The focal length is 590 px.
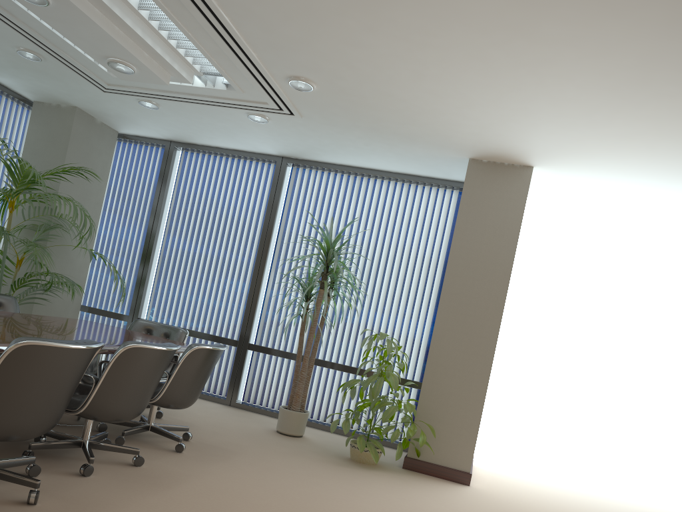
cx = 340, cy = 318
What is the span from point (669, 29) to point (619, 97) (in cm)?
84

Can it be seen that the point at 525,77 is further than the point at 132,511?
Yes

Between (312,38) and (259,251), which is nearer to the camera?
(312,38)

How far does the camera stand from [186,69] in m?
4.82

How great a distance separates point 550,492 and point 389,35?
4578 mm

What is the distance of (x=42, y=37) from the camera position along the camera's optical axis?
4.87m

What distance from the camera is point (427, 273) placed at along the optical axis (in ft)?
21.9

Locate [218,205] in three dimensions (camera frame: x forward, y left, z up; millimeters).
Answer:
(7343, 1528, 1418)

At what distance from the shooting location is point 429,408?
560 centimetres

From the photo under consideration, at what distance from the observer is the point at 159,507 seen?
331 centimetres

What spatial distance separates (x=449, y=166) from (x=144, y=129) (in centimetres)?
372

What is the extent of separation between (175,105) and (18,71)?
1.62 meters

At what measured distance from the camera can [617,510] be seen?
576cm

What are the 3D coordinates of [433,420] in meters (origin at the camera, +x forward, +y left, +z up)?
(5.58, -0.88, -0.97)

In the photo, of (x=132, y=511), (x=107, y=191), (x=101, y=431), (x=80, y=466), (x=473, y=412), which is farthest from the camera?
(x=107, y=191)

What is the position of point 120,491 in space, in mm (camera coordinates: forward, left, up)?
(3426, 1284, -1009)

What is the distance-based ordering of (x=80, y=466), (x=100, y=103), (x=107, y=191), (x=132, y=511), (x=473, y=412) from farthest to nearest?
(x=107, y=191) → (x=100, y=103) → (x=473, y=412) → (x=80, y=466) → (x=132, y=511)

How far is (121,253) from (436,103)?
4.74 meters

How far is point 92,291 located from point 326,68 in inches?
191

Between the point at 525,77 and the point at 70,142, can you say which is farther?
the point at 70,142

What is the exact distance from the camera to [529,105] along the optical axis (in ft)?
13.9

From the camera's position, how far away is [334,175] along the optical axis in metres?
7.01

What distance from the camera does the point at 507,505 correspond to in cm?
503
